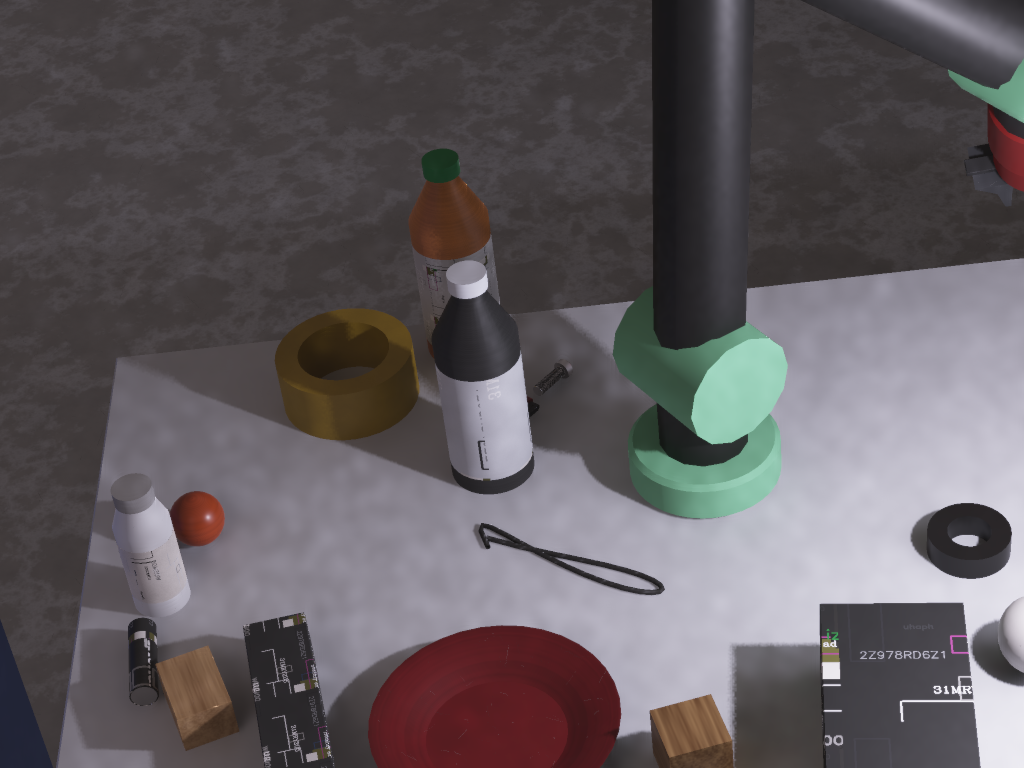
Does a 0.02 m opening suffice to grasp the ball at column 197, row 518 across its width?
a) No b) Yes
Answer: a)
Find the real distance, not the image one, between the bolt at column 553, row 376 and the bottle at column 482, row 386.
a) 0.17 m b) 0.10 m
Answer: a)
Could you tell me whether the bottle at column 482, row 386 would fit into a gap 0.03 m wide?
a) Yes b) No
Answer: b)
